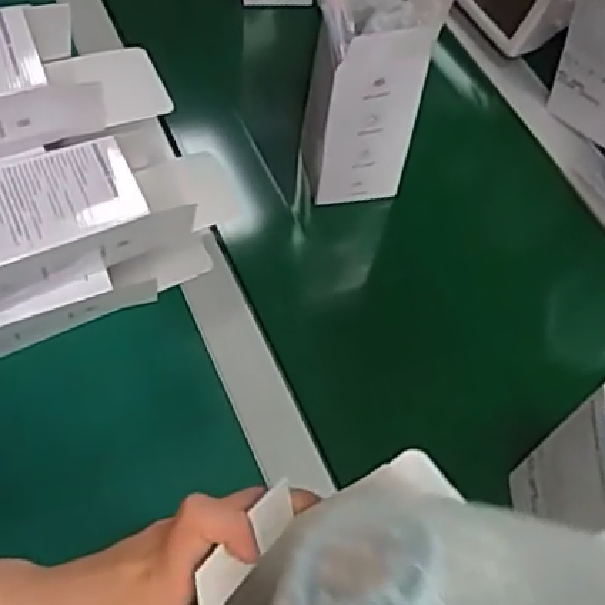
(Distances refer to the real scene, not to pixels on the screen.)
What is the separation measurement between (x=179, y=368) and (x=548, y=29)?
0.450 m

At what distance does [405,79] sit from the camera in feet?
1.849

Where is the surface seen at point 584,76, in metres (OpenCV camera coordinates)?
(0.237, -0.191, 0.684)

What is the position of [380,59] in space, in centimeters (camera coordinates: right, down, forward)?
(5.2, -16.3, 53.3)

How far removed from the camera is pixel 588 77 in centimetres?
68.0

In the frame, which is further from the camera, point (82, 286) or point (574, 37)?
point (574, 37)

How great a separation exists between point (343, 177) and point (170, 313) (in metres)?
0.176

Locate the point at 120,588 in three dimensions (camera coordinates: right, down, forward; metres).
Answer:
(-0.077, 0.120, 0.345)

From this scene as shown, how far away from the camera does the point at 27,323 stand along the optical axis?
1.788 ft

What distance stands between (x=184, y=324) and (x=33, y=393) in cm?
12.2

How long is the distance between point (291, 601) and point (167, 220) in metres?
0.295

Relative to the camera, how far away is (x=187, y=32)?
1.630 metres

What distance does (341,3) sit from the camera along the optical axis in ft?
1.836

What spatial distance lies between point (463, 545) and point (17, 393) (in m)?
0.425

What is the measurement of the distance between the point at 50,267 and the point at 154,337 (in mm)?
123

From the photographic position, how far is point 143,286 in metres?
0.603

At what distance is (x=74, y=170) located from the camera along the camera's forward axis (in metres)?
0.510

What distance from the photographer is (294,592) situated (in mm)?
289

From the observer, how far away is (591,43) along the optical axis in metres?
0.663
